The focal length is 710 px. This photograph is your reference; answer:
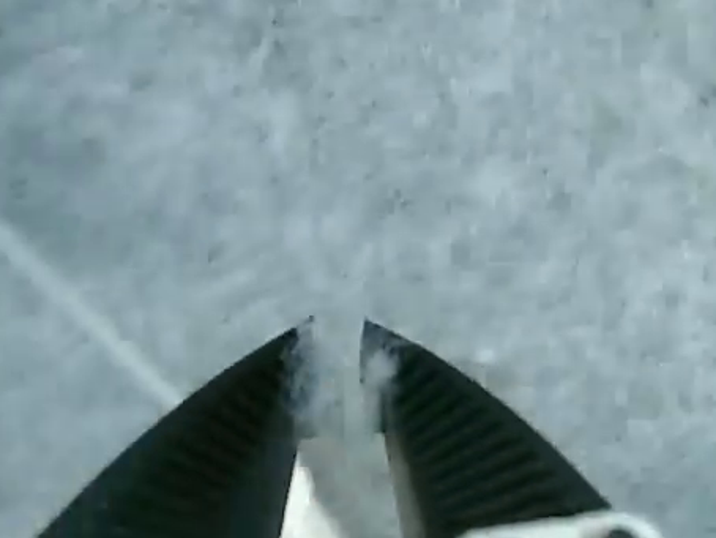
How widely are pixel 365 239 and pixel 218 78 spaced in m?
0.043

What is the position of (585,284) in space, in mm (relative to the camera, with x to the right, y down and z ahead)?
(49, 3, 153)

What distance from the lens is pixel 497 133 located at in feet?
0.438

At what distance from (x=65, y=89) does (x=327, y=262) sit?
0.059 m

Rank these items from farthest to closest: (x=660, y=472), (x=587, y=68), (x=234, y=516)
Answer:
(x=660, y=472)
(x=587, y=68)
(x=234, y=516)

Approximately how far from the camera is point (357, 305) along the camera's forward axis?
0.153 metres

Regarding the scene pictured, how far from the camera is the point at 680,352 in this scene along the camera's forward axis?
164mm

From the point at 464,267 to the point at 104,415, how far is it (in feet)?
0.294

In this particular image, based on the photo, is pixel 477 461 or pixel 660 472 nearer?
pixel 477 461

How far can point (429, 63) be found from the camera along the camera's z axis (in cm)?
12.6

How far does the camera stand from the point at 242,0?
11.8cm

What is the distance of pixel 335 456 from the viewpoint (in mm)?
177

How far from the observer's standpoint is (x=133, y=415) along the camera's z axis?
0.549 feet

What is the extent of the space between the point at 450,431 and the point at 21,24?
96mm

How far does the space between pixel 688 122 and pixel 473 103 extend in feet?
0.136

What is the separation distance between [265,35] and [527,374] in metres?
0.096

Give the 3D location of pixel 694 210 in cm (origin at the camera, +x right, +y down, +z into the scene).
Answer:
(6.8, -1.2, 14.4)

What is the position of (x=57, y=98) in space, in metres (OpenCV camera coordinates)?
(-0.053, -0.030, 0.126)

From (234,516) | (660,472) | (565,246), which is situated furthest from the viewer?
(660,472)

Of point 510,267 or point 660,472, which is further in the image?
point 660,472

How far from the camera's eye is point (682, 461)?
18.3cm

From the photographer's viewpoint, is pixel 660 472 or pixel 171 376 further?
pixel 660 472

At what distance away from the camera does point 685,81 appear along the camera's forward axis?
5.10 inches
